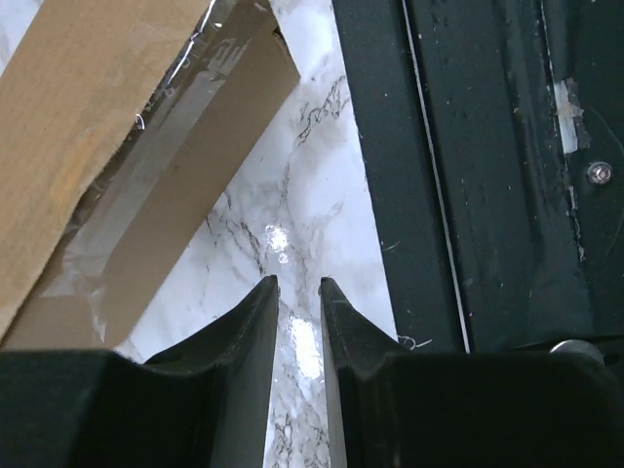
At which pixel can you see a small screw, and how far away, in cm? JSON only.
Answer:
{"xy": [599, 172], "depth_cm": 19.1}

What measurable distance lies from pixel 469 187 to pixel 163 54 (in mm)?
160

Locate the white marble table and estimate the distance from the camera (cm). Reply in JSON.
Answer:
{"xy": [292, 185], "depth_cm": 20.8}

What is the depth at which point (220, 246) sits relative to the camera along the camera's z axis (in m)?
0.214

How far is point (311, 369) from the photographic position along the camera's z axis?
21.8 centimetres

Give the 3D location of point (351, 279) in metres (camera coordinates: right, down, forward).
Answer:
(0.020, 0.022, 0.211)

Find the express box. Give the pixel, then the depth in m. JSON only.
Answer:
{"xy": [78, 107], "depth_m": 0.110}

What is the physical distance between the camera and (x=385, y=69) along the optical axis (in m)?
0.200

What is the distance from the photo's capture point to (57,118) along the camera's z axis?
11.2cm

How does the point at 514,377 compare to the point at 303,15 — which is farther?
the point at 303,15

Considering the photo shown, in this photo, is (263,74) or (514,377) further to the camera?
(263,74)

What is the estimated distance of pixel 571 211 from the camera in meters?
0.196

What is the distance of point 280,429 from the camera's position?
0.223m

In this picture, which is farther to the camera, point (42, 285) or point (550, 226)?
point (550, 226)

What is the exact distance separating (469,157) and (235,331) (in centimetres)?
16.2

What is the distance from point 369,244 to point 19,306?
15.2 cm

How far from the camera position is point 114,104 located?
0.107 m

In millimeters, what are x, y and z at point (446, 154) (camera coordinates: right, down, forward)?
(70, -45, 202)

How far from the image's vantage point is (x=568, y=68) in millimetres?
188

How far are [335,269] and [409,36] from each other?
12.9 cm
